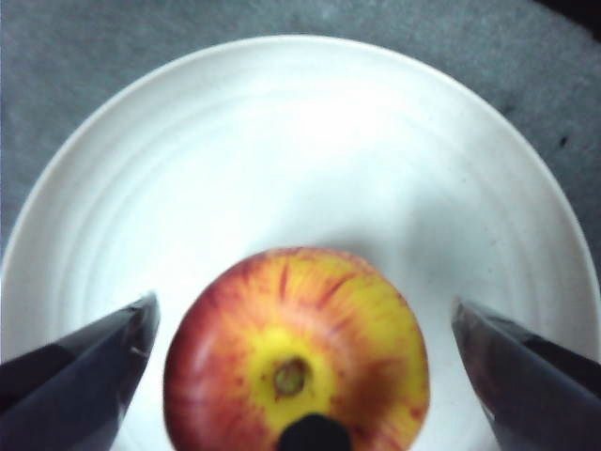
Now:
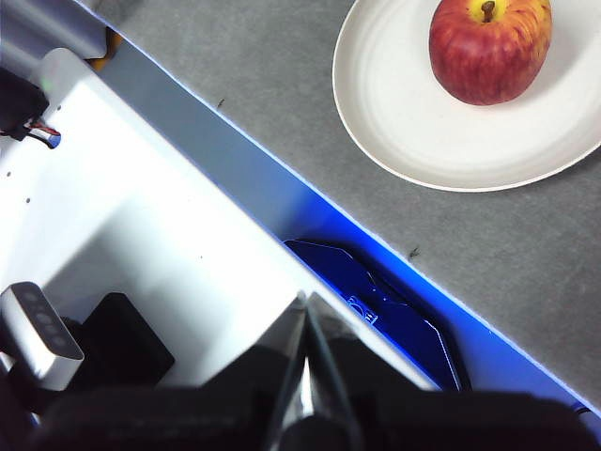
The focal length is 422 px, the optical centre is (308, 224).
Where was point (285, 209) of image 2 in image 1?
hidden
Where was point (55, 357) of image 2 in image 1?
out of view
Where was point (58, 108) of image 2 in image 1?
out of view
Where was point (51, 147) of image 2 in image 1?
out of view
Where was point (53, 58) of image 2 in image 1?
out of view
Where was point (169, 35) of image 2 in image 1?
out of view
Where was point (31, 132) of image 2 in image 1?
out of view
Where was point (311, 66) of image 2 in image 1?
out of view
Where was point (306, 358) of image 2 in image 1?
on the gripper
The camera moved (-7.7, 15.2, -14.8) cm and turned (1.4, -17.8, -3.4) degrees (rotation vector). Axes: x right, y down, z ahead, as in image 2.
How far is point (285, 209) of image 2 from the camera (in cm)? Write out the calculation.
Match in image 1: hidden, so can't triangulate
Estimated depth: about 123.0 cm
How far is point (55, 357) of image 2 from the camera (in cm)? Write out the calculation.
Match in image 1: out of view, so can't triangulate
Estimated depth: about 27.3 cm
